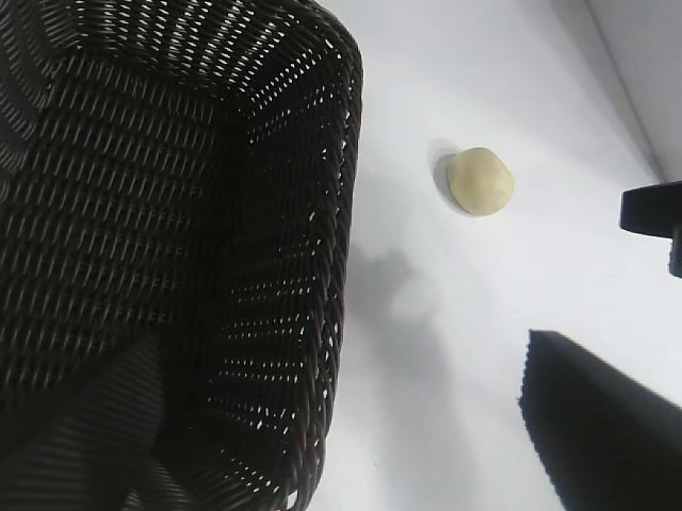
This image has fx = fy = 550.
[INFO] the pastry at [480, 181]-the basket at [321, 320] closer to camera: The basket
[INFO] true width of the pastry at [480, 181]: 8 centimetres
